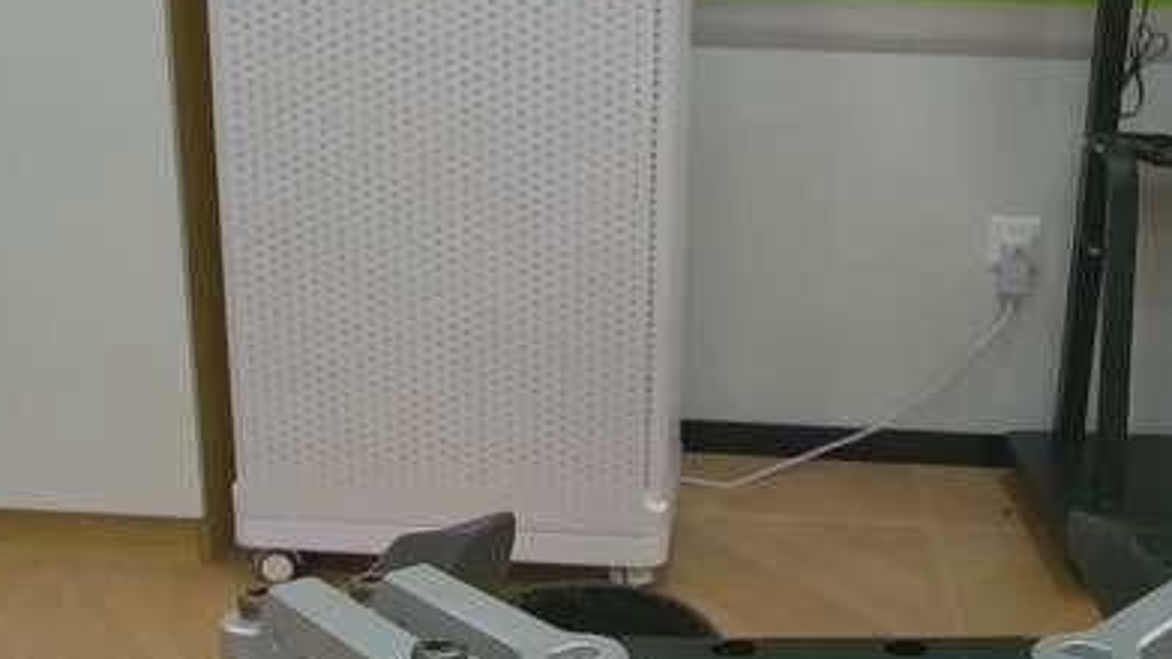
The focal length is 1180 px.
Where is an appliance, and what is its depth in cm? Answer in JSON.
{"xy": [445, 130], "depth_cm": 139.3}
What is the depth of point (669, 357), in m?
1.471
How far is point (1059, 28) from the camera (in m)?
1.844
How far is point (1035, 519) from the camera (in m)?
1.821
